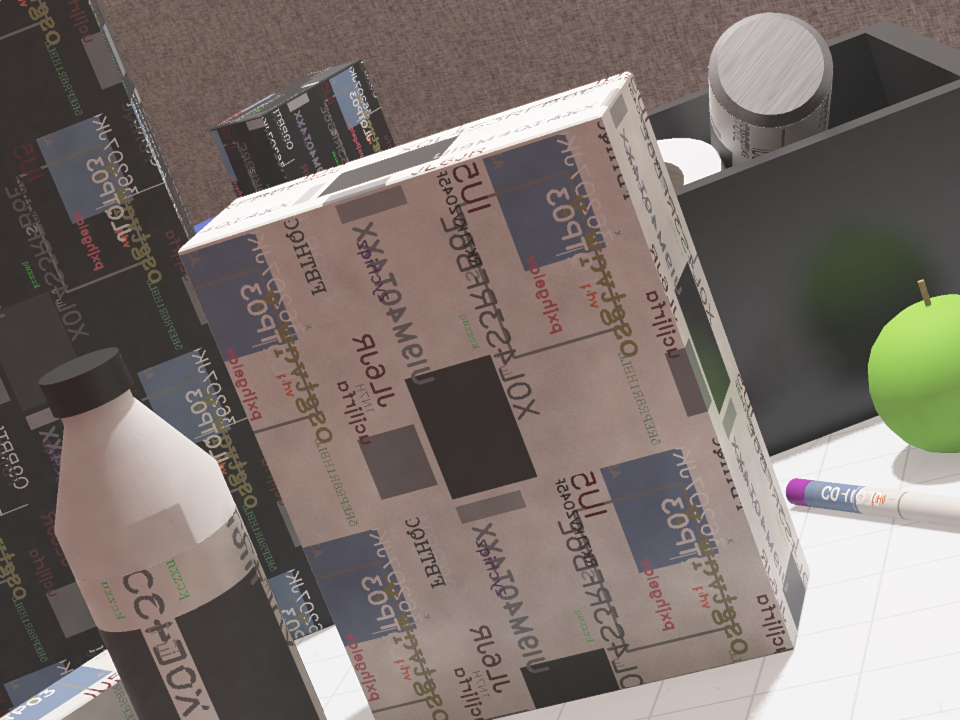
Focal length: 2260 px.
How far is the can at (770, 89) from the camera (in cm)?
96.3
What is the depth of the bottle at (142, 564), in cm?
78.8
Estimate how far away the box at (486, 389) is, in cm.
79.5
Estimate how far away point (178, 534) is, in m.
0.778
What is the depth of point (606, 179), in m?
0.727
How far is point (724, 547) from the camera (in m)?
0.763
